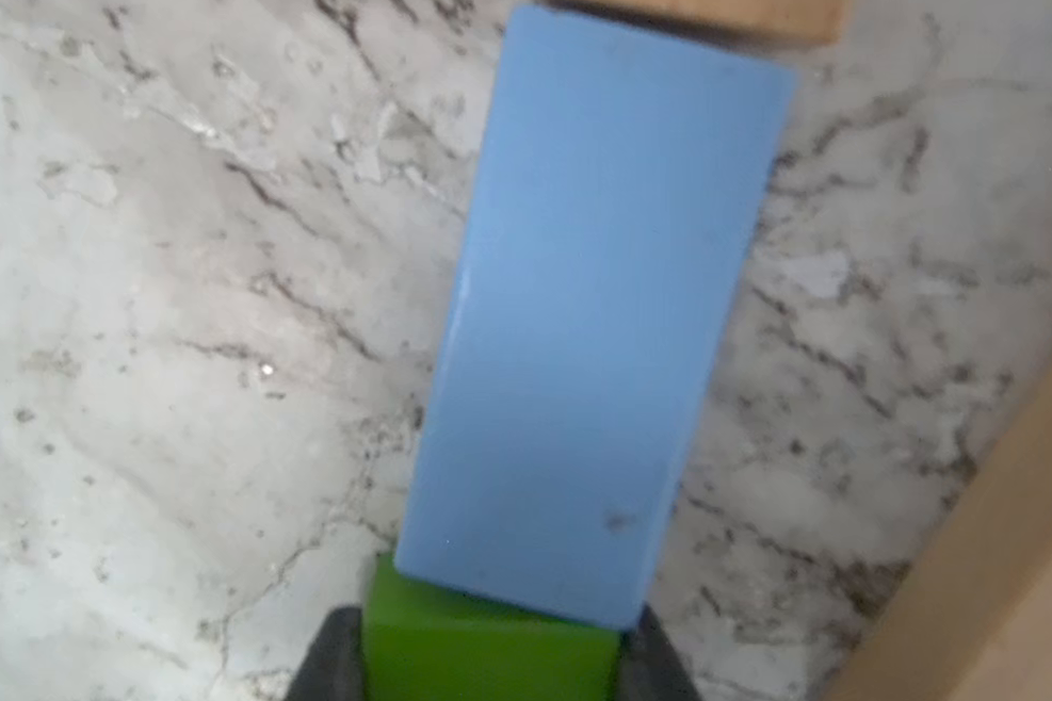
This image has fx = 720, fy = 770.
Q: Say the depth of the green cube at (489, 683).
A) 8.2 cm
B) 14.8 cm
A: A
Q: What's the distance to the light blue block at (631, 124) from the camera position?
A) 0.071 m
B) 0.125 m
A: A
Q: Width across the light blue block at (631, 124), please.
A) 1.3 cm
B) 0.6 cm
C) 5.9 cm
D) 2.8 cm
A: D
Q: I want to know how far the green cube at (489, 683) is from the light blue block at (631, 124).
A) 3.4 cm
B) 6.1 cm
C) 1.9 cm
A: B
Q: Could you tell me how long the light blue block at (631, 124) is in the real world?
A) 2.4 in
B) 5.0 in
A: A
